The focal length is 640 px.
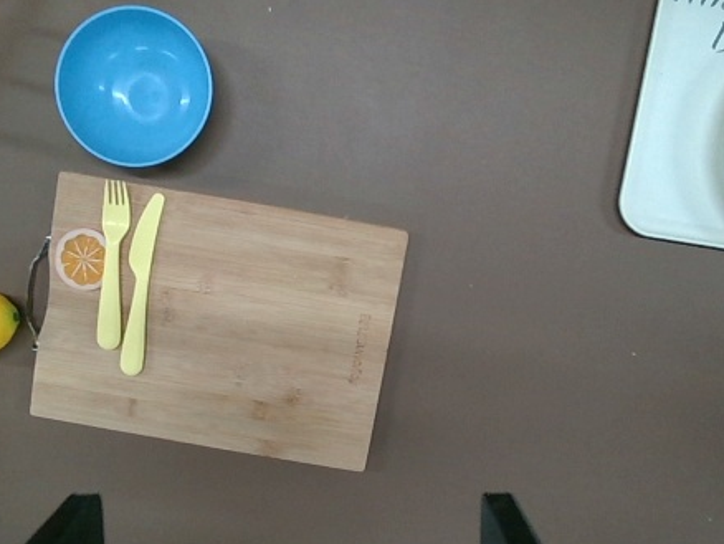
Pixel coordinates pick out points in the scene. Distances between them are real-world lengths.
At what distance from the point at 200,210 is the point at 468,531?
0.411 m

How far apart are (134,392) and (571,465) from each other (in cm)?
43.3

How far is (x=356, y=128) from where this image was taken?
602mm

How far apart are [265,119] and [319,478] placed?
353 millimetres

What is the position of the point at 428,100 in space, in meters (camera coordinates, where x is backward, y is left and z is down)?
(-0.602, -0.062, -0.161)

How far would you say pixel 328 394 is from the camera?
615mm

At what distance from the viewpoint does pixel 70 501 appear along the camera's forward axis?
13.8 centimetres

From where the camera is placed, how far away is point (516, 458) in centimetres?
64.0

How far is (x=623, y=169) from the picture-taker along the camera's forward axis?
2.018 ft

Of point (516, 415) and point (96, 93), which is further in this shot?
point (516, 415)

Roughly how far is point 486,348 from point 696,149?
0.892 ft

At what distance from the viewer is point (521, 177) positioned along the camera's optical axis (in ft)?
2.011

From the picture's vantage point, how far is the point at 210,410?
2.010ft

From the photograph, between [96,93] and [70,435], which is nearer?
[96,93]

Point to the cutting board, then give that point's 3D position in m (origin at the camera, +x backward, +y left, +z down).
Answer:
[247,324], at (-0.604, 0.109, 0.050)

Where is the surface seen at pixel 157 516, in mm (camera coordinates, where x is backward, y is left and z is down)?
(-631, 204, 244)

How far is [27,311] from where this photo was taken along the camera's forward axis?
604 mm
